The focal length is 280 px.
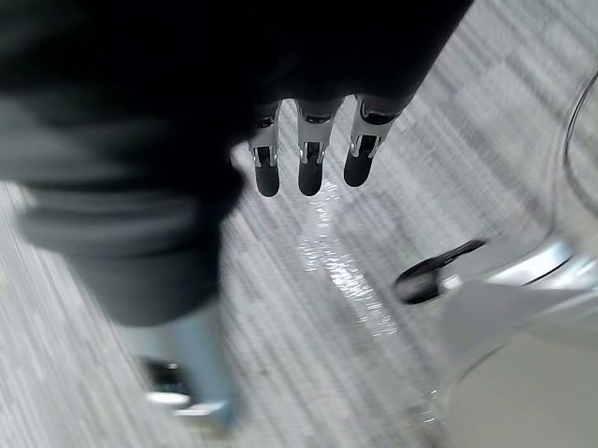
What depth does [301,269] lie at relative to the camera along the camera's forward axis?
60.7 centimetres

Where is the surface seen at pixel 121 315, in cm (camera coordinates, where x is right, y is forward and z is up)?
(-11.8, 19.5, -5.7)

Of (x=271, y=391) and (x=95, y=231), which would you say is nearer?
(x=95, y=231)

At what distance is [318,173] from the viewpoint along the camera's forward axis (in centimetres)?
17.2

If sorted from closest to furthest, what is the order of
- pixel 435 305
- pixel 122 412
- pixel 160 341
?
1. pixel 160 341
2. pixel 435 305
3. pixel 122 412

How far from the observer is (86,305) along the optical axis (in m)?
0.793

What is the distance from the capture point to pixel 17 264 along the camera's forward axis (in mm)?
926

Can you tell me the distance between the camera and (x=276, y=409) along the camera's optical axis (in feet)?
1.939

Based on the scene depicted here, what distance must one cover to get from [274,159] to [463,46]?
621mm

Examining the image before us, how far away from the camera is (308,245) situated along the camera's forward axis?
1.986 feet

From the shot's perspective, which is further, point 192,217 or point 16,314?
point 16,314

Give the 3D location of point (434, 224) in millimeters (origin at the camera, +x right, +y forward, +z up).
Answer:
(275, 541, 19)

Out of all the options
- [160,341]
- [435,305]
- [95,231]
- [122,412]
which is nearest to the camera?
[95,231]

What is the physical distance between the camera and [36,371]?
89.3 cm

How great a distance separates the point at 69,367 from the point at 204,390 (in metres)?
0.843

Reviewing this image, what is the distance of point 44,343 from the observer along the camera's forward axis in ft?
2.864

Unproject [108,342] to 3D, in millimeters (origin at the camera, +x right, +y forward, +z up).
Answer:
(-492, 760, -292)

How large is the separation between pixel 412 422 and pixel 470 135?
56.1 centimetres

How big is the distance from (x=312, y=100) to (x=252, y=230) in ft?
1.934

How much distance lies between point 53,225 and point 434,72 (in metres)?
0.670

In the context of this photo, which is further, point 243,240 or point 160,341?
point 243,240

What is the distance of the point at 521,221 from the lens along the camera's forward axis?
498mm

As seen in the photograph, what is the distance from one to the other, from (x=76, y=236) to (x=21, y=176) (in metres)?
0.040
